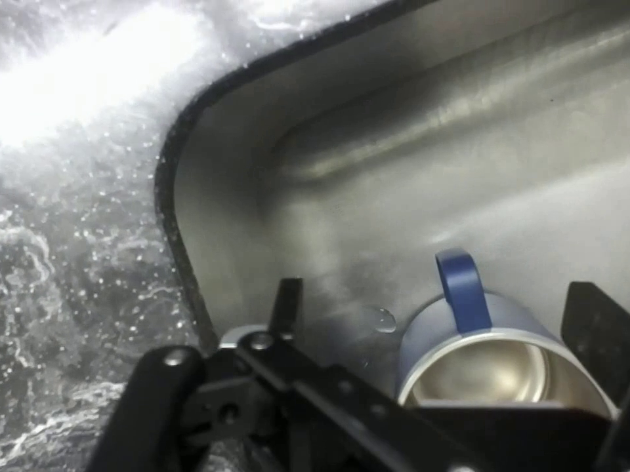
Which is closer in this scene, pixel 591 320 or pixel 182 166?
pixel 591 320

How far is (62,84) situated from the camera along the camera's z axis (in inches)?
6.72

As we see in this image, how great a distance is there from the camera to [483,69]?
26.2cm

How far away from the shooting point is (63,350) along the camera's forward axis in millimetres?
178

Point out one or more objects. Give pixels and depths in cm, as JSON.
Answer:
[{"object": "countertop", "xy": [60, 255], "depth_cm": 17.6}, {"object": "sink", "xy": [375, 210], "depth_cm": 28.5}]

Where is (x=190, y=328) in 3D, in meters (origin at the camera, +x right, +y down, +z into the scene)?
(-0.042, 0.031, 0.167)

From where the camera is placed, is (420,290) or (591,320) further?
(420,290)

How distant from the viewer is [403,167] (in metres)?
0.28

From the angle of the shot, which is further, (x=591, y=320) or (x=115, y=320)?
(x=115, y=320)

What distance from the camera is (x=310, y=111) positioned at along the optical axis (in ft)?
0.83

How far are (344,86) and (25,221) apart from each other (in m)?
0.14

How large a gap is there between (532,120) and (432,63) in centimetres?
6.6

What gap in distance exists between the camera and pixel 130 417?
91mm

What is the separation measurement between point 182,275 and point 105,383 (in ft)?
0.16

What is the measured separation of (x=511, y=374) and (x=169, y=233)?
0.676 feet

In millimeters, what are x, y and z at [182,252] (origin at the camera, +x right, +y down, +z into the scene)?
(-46, 6, 173)

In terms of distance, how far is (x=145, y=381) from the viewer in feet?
0.33

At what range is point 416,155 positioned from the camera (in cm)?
27.7
